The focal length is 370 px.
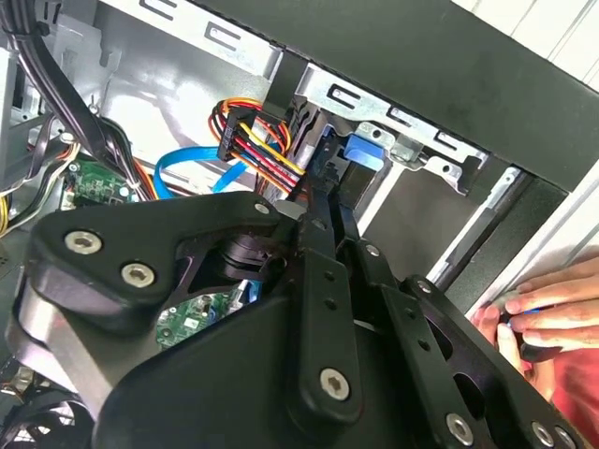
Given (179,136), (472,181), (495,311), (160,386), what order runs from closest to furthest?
(160,386)
(472,181)
(179,136)
(495,311)

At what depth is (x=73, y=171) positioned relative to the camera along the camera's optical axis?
30.1cm

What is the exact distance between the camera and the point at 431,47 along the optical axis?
126 millimetres

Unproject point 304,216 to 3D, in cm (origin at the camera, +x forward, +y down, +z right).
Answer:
(12.0, -0.2, 0.2)

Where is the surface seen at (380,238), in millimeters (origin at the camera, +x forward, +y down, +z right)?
(291, 12, 65)

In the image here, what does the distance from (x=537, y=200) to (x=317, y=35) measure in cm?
11.2

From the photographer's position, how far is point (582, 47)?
29.1 centimetres

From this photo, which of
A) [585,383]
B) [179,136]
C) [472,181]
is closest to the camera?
[472,181]

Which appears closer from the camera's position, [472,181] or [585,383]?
[472,181]

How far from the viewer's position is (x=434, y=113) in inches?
5.37

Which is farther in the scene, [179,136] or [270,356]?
[179,136]

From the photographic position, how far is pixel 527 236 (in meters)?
0.162

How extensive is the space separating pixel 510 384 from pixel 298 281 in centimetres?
5.7

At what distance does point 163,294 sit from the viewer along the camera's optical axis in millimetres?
68

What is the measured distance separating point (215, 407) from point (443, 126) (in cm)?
12.4

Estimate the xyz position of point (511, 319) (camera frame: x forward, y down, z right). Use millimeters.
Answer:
(384, 101, 223)

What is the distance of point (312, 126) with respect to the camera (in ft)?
0.553

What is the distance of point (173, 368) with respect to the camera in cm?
6.1

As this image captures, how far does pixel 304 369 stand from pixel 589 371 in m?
0.665

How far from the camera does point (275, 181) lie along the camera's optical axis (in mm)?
166

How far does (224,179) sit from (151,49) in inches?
4.70

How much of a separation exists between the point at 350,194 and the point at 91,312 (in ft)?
0.414

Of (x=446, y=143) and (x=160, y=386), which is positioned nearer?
(x=160, y=386)
